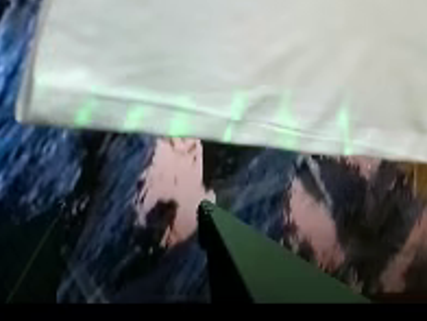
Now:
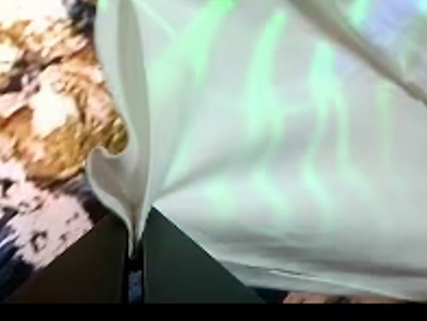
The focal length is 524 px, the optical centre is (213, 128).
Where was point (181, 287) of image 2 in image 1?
on the gripper
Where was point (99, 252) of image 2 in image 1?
on the gripper
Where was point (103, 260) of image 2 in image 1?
on the gripper
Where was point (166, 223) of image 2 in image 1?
on the gripper
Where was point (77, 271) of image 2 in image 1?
on the gripper
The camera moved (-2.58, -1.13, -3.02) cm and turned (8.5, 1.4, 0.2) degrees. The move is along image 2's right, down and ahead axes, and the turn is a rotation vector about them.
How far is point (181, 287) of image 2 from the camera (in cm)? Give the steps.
Same point in image 1: it moves with the camera, so can't triangulate
Estimated depth ≈ 10.5 cm
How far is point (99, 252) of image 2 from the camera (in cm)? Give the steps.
Same point in image 1: it moves with the camera, so can't triangulate
Estimated depth ≈ 12.0 cm
